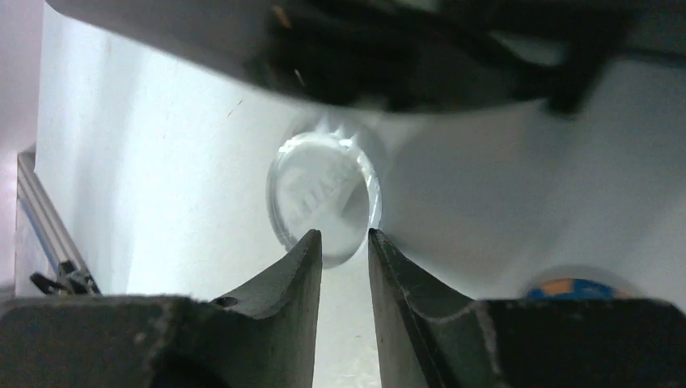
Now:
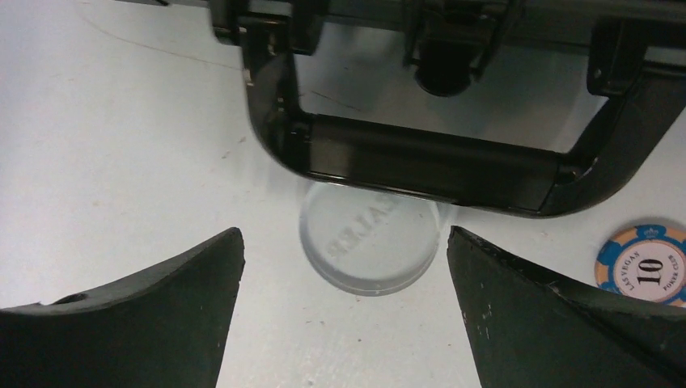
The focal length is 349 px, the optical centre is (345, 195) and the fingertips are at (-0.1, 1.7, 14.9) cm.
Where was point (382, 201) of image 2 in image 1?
[330, 177]
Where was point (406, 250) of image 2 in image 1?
[343, 232]
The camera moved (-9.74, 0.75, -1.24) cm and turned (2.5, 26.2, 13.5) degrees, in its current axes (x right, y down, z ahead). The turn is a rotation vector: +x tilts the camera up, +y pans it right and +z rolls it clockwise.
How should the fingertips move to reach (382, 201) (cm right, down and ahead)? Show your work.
Same point in image 1: (330, 177)
Lens distortion: small
Without the rotation = (330, 177) rotated by (-2.5, -26.2, -13.5) degrees = (153, 216)
Shift in x = 153 - 382 = -229 px
Pixels from centre = 153 - 345 = -192 px
Depth = (focal length * move right - pixels from centre * move ahead) / shift = (349 * (-9.74) - (-192) * (-1.24)) / (-229) = (-3399.26 - 238.08) / (-229) = -3637.34 / (-229) = 15.9 cm
Right of the camera = (x - centre x) * depth / focal length = (382 - 345) * 15.9 / 349 = 1.7 cm
Down from the camera = (y - centre y) * depth / focal length = (201 - 195) * 15.9 / 349 = 0.3 cm
Offset = (right, down, depth) - fingertips = (1.7, 0.3, 15.9) - (-0.1, 1.7, 14.9) = (1.8, -1.4, 1.0) cm
Between the fingers? no
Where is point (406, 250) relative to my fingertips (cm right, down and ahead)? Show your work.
Same point in image 1: (343, 232)
Lens distortion: small
Without the rotation = (343, 232) rotated by (-2.5, -26.2, -13.5) degrees = (184, 272)
Shift in x = 184 - 406 = -222 px
Pixels from centre = 184 - 345 = -161 px
Depth = (focal length * move right - pixels from centre * move ahead) / shift = (349 * (-9.74) - (-161) * (-1.24)) / (-222) = (-3399.26 - 199.64) / (-222) = -3598.9 / (-222) = 16.2 cm
Right of the camera = (x - centre x) * depth / focal length = (406 - 345) * 16.2 / 349 = 2.8 cm
Down from the camera = (y - centre y) * depth / focal length = (250 - 195) * 16.2 / 349 = 2.6 cm
Offset = (right, down, depth) - fingertips = (2.8, 2.6, 16.2) - (-0.1, 1.7, 14.9) = (2.9, 0.9, 1.3) cm
Between the fingers? maybe
